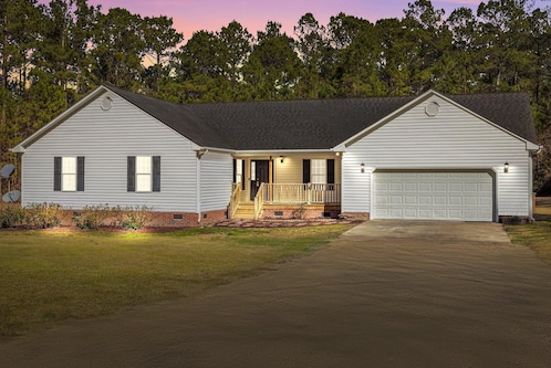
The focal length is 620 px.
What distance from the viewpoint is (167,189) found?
25.8 m

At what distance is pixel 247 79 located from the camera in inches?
2432

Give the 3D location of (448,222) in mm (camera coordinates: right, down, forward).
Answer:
(6974, 1557, 24805)

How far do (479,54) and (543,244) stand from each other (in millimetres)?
49350

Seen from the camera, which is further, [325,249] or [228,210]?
[228,210]

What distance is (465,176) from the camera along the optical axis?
83.1 ft

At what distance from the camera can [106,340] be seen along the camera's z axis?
302 inches

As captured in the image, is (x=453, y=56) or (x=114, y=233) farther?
(x=453, y=56)

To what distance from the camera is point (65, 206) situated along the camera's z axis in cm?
2729

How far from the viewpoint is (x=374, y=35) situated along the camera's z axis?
6500cm

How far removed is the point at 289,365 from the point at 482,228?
17696mm

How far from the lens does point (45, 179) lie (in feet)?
91.1

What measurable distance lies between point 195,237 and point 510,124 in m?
14.3

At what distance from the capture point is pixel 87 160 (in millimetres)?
27026

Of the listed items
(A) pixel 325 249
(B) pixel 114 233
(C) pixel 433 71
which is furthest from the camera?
(C) pixel 433 71

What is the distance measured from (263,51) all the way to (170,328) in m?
62.1

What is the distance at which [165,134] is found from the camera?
25.8 m

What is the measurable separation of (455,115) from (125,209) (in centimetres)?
1427

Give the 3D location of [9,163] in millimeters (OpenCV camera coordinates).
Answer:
(-19581, -1555, 45632)

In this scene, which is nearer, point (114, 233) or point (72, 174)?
point (114, 233)

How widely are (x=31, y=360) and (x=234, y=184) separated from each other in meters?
23.0

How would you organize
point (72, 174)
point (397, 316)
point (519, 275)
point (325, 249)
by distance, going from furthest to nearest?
1. point (72, 174)
2. point (325, 249)
3. point (519, 275)
4. point (397, 316)

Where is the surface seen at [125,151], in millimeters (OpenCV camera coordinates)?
(-6377, -1369, 26306)
